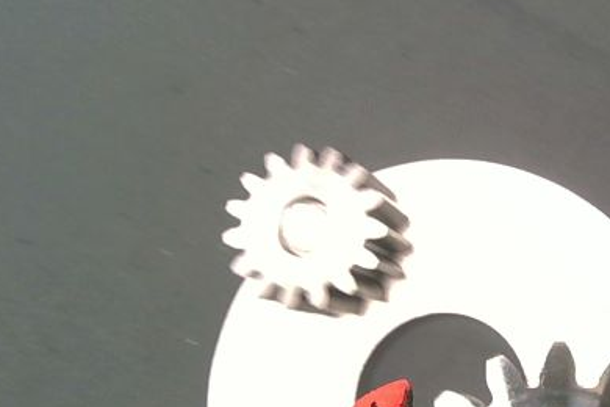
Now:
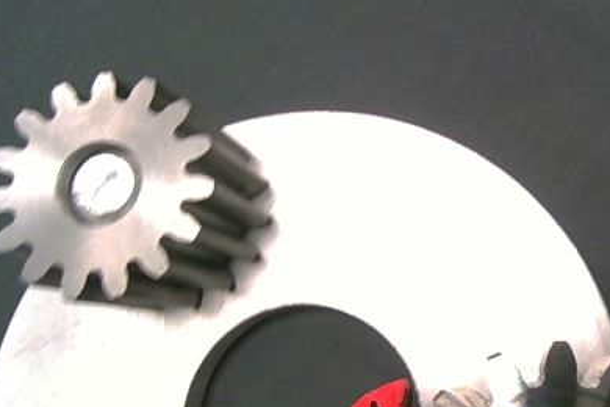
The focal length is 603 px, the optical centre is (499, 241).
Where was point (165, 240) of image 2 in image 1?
[353, 268]
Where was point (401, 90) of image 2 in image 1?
[510, 141]
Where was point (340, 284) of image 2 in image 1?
[468, 296]
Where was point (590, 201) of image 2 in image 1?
out of view
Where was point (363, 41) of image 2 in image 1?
[479, 102]
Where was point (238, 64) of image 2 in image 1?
[383, 124]
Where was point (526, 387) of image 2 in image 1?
on the gripper
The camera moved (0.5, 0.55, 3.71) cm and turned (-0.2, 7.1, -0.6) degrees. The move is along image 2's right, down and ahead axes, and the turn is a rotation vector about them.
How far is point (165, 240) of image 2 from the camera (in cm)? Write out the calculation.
Same point in image 1: (353, 268)
Lens distortion: small
With the camera's turn undone = (353, 268) rotated by (0.2, -7.1, 0.6) degrees = (271, 265)
Shift in x = 271 - 165 = 106 px
Pixels from centre = 271 - 499 = -228 px
Depth = (focal length · move right - pixels from centre · move ahead) / shift = (603 · 0.5 - (-228) · 3.71) / 106 = (301.5 - (-845.88)) / 106 = 1147.38 / 106 = 10.8 cm
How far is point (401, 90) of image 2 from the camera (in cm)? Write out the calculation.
Same point in image 1: (510, 141)
Lens distortion: small
With the camera's turn undone = (510, 141) rotated by (0.2, -7.1, 0.6) degrees = (436, 138)
Shift in y = 138 - 90 = 48 px
Pixels from centre = 138 - 241 = -103 px
Depth = (focal length · move down - pixels from centre · move ahead) / shift = (603 · 0.55 - (-103) · 3.71) / 48 = (331.65 - (-382.13)) / 48 = 713.78 / 48 = 14.9 cm
